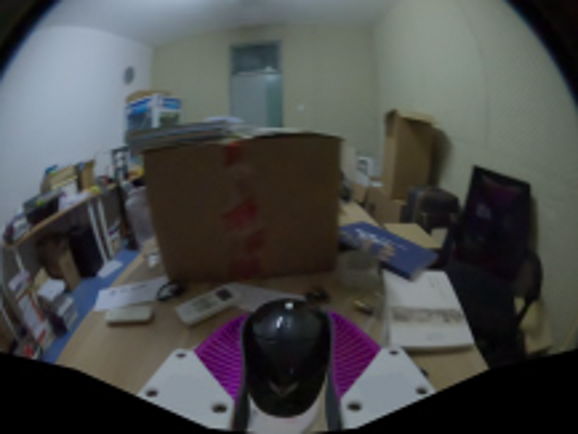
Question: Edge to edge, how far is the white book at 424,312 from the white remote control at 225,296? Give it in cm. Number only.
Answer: 28.5

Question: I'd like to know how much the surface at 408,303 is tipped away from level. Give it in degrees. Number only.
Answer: 1

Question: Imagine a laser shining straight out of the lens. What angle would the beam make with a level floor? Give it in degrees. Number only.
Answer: 20

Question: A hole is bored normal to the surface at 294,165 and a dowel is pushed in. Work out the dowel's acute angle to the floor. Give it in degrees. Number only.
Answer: 0

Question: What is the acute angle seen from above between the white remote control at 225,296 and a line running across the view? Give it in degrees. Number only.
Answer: 44

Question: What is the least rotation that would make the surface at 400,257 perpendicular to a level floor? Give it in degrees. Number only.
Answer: 84

